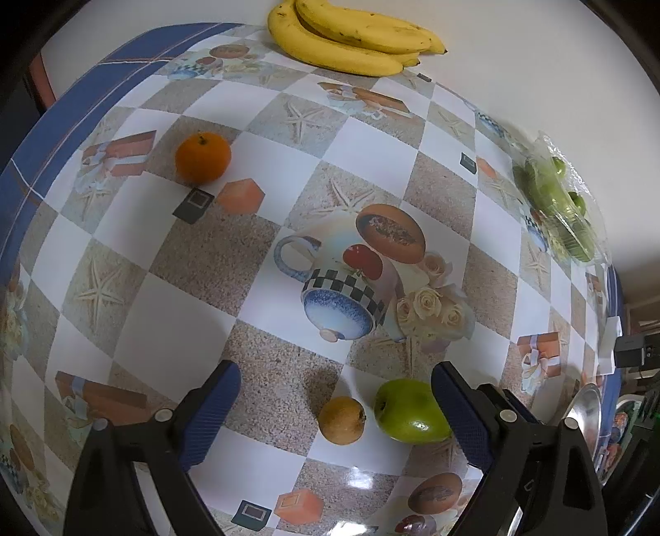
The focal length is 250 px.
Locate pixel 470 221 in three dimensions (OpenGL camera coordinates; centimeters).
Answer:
(11.6, 5.9, -18.9)

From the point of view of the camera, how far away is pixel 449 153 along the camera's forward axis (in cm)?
20.4

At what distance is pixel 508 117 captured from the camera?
247mm

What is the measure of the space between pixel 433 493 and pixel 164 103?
1.332 feet

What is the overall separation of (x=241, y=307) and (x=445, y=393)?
11.4 centimetres

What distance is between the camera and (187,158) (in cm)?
12.0

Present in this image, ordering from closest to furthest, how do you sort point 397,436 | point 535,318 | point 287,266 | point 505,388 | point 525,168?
point 397,436 < point 287,266 < point 505,388 < point 535,318 < point 525,168

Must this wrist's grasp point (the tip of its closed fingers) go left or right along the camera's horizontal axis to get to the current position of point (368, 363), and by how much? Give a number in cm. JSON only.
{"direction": "right", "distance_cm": 2.1}

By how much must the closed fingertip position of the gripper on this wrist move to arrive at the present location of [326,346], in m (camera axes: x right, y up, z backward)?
(-0.004, 0.002, -0.012)

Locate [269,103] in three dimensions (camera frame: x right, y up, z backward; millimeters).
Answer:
(-55, 161, -170)

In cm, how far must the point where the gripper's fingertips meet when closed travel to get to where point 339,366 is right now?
1.5

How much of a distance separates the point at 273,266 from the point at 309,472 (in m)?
0.13

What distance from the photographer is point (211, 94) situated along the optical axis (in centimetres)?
16.0

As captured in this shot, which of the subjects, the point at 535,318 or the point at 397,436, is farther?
the point at 535,318

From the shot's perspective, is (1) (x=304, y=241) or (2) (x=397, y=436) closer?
(2) (x=397, y=436)

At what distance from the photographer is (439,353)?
15.8cm

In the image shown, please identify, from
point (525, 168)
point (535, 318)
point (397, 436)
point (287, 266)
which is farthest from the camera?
point (525, 168)

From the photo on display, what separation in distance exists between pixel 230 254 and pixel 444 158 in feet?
0.67

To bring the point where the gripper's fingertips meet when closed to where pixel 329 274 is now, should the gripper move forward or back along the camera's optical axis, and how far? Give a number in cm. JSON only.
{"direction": "forward", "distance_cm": 2.1}

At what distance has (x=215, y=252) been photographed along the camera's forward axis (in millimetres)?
138

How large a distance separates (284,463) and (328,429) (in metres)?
0.04

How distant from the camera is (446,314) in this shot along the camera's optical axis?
0.17m

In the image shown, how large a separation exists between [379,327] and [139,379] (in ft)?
0.50

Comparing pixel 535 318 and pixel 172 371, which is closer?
pixel 172 371

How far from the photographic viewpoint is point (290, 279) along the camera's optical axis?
0.479 feet

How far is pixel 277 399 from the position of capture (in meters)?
0.13

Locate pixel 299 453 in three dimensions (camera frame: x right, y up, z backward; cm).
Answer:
(-2.0, -9.6, -12.5)
